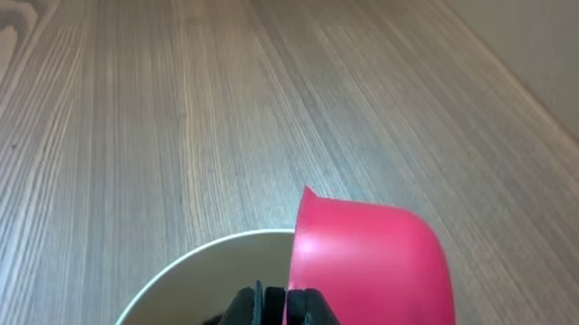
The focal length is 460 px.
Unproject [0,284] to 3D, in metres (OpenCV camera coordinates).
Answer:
(-0.225, 0.095, 0.355)

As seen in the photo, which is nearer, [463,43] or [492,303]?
[492,303]

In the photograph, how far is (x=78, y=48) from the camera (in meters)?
0.58

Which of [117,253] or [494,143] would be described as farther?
[494,143]

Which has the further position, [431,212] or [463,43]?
[463,43]

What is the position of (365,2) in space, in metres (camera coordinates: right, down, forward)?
(0.107, -0.228, 0.642)

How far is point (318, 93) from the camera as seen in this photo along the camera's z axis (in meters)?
0.50

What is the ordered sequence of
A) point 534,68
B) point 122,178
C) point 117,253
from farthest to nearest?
point 534,68 → point 122,178 → point 117,253

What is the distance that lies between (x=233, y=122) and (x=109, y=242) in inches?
6.73

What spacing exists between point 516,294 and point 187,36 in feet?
1.55

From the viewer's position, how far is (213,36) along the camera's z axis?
1.936 ft

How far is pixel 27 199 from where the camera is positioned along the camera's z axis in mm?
412

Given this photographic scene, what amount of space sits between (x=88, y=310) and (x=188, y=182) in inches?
5.27

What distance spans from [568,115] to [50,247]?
0.49 meters

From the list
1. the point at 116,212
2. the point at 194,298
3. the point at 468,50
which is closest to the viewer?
the point at 194,298

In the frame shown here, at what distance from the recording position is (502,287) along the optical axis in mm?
347

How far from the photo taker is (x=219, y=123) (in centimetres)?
47.4

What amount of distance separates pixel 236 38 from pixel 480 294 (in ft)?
1.34

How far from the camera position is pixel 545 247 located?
0.37m

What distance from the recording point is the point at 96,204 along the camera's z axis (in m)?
0.41

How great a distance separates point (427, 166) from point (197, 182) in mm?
214

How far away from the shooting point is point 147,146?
1.493 feet

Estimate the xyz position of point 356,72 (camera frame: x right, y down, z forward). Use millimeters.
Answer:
(77, -104, 529)
